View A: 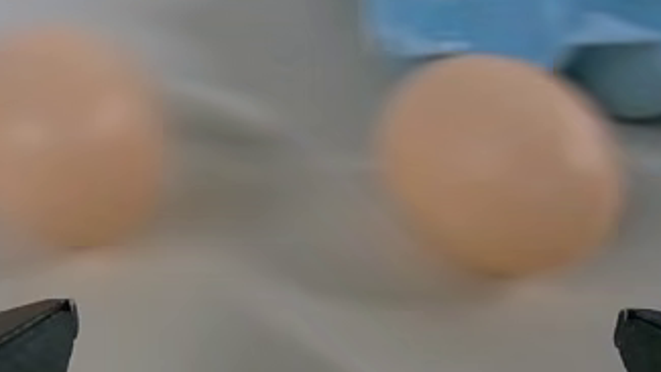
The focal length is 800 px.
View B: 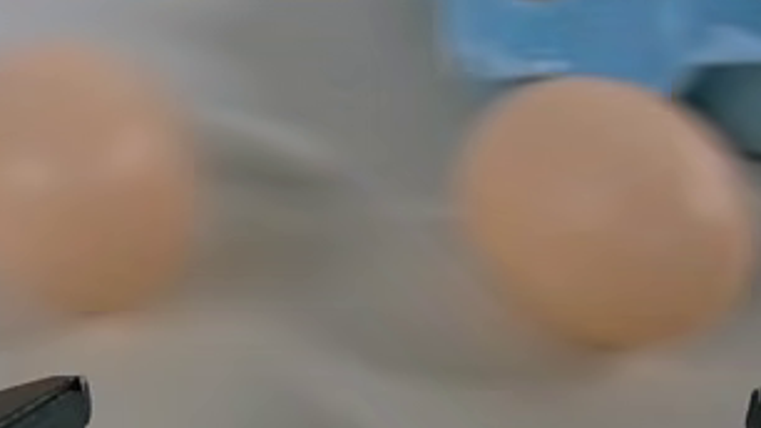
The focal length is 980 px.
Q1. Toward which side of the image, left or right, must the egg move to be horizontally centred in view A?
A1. left

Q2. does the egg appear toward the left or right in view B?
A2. right

